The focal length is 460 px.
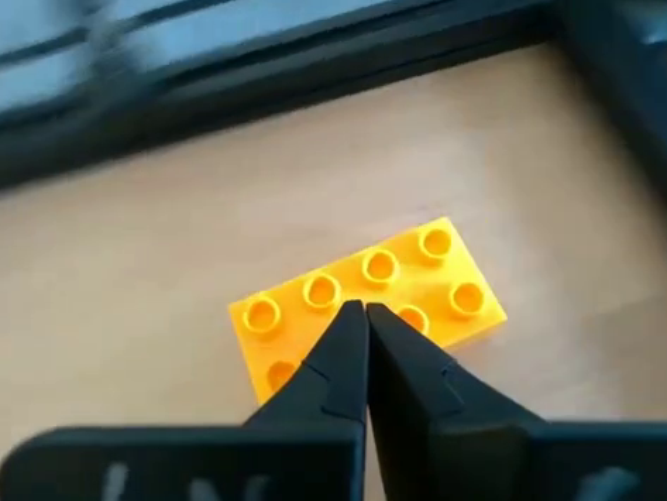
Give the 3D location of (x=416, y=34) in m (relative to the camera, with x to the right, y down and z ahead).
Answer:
(0.031, -0.080, 0.169)

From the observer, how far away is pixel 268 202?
14.7 cm

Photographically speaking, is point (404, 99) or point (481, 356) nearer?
point (481, 356)

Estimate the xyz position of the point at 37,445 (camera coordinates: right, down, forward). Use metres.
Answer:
(-0.022, 0.015, 0.034)

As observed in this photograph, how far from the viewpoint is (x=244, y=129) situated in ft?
0.524

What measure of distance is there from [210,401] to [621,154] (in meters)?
0.146

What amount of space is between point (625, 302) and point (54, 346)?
0.540ft

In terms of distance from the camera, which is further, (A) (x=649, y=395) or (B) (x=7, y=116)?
(B) (x=7, y=116)

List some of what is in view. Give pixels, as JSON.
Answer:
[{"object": "yellow-orange brick", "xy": [368, 297]}]

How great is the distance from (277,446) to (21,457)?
0.065 feet

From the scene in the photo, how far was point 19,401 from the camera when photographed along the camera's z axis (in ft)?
0.420

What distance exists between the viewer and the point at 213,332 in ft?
0.435

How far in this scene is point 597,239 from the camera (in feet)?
0.441

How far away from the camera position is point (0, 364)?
0.133 metres

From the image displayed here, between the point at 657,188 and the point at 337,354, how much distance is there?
119 millimetres

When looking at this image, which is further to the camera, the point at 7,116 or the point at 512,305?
the point at 7,116

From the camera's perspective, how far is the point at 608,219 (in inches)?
5.38

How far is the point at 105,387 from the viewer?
12.8cm
